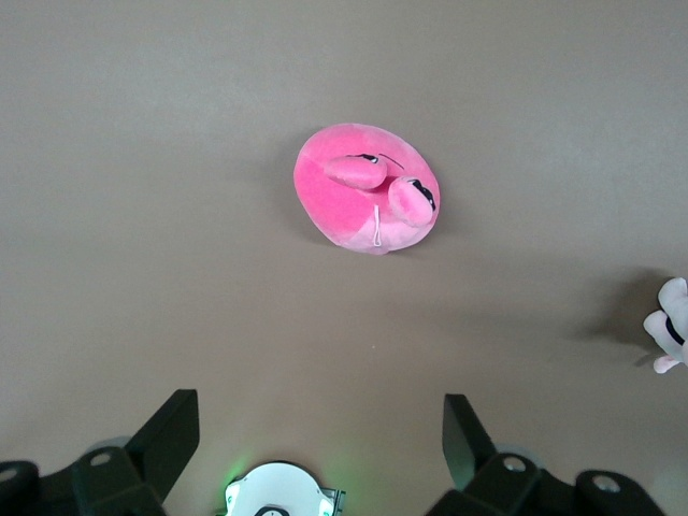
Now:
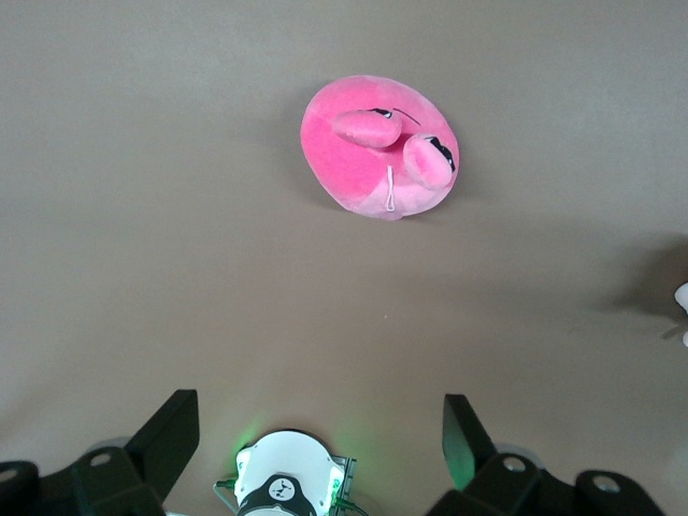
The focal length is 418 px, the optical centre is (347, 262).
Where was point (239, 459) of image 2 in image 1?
[228, 493]
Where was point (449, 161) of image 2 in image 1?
[430, 201]
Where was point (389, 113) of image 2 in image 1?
[375, 158]
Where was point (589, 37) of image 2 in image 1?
[553, 92]
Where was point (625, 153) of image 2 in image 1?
[590, 193]
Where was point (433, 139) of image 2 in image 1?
[415, 181]
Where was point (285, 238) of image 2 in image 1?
[277, 271]
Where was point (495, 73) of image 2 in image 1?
[470, 122]
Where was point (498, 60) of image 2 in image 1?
[473, 111]
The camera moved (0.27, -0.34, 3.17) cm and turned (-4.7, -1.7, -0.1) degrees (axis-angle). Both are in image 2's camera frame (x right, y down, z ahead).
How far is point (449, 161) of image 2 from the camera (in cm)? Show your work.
Match in image 1: (430, 201)
Lens distortion: small
Corrected for the turn = (430, 201) rotated by (4.7, 1.7, 0.1) degrees = (445, 165)
Disparity in x = 445 - 449 = -4 px, too small to triangulate
Estimated depth ~ 39.6 cm
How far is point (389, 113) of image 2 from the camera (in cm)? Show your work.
Match in image 1: (375, 158)
Lens distortion: small
Corrected for the turn = (375, 158) rotated by (4.7, 1.7, 0.1) degrees = (389, 120)
Disparity in y = 120 - 113 = 7 px, too small to triangulate
Estimated depth ~ 38.1 cm
